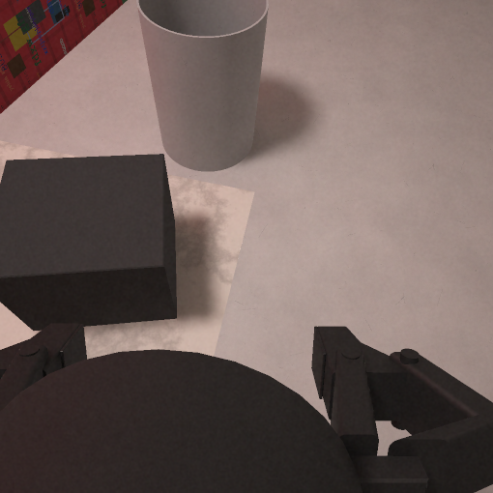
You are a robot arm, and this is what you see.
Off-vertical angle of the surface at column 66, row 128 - 90°
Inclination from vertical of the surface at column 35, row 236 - 90°
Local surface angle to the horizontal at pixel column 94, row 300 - 90°
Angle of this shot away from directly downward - 30°
